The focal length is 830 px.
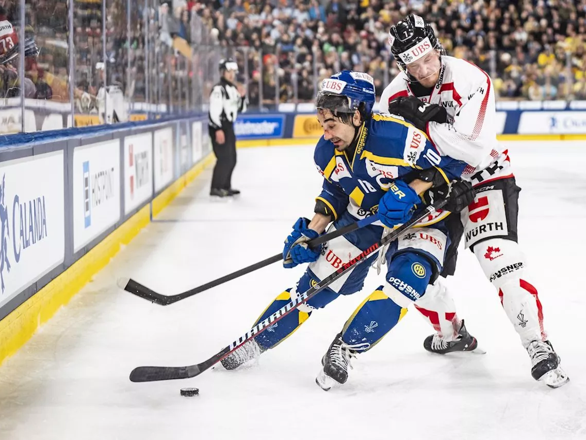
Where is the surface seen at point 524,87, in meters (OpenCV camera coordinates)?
(4.88, -2.80, 17.46)

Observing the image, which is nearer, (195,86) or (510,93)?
(195,86)

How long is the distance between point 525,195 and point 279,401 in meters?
6.78

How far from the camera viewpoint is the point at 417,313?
3874mm

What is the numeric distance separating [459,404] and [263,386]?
2.11 ft

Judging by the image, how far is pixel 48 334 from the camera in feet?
11.4

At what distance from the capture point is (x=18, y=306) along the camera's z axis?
3.26m

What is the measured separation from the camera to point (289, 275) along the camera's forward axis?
15.9ft

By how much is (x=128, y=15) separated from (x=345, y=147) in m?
4.36

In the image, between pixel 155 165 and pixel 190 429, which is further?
pixel 155 165

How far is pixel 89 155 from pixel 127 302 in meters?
0.96

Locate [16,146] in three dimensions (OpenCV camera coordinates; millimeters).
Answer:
(-1077, -287, 3243)

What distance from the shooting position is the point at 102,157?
501 cm

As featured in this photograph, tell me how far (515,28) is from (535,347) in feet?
60.0

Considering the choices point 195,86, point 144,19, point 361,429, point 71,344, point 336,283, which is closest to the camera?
point 361,429

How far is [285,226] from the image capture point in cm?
675

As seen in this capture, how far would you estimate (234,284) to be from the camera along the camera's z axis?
4537mm

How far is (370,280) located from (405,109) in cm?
200

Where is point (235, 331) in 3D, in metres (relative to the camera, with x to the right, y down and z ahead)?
(-0.25, 0.48, 3.57)

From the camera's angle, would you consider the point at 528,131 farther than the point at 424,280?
Yes

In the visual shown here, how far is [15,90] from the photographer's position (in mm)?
3452

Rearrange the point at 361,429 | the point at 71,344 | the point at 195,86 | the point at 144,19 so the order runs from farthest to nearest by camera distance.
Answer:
the point at 195,86, the point at 144,19, the point at 71,344, the point at 361,429

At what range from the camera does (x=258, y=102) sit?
56.4 feet
